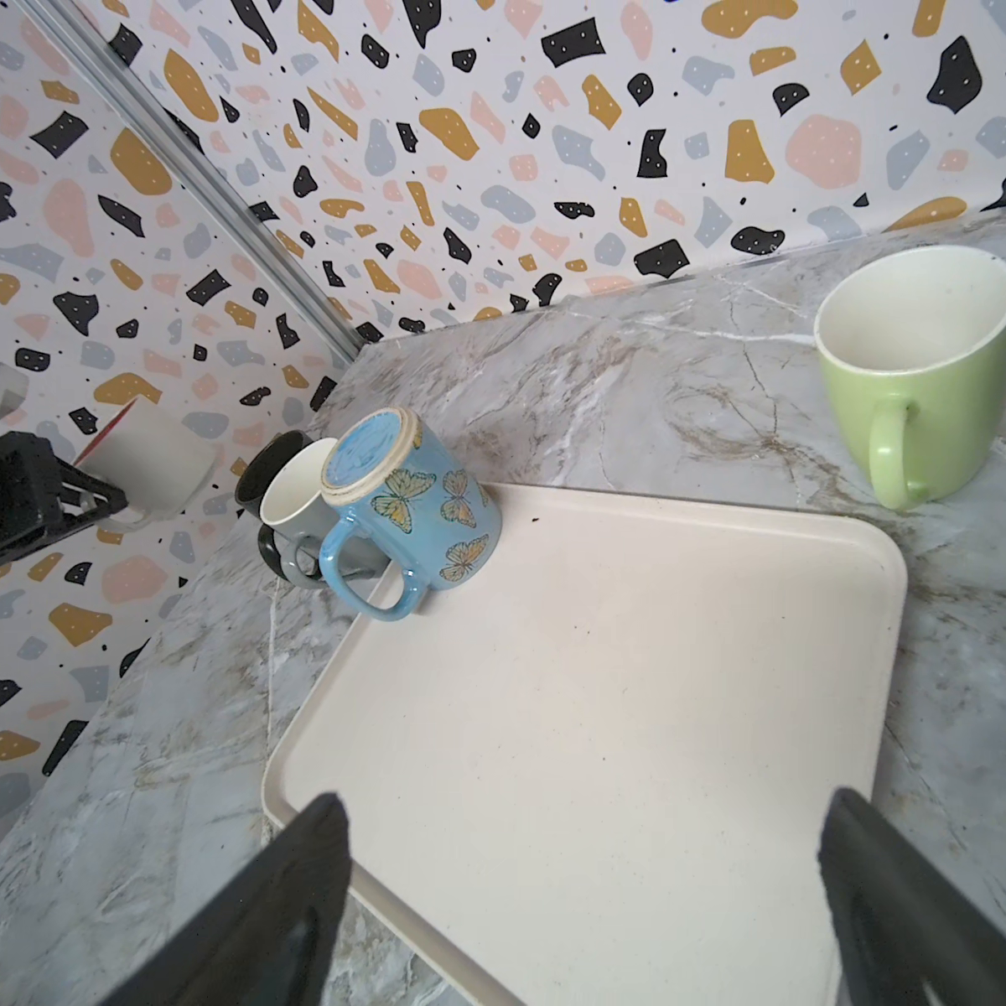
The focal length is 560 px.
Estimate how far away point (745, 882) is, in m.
0.25
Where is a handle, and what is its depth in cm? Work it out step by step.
Position in the image: (902, 494)
Edges: (884, 399), (901, 510)
Span in pixels = √((901 − 884)² + (510 − 399)²) = 112 px
Real span ≈ 4.6 cm
Distance from the camera = focal length × real span ÷ span in pixels = 560 × 4.6 ÷ 112 = 23.0 cm
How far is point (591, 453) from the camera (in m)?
0.47
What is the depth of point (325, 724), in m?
0.42
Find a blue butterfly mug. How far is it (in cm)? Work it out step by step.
Position in the image: (399, 487)
Edges: (330, 453), (451, 587)
Span in pixels = √((451 − 330)² + (587 − 453)²) = 181 px
Real span ≈ 12.6 cm
Distance from the camera = focal length × real span ÷ span in pixels = 560 × 12.6 ÷ 181 = 39.0 cm
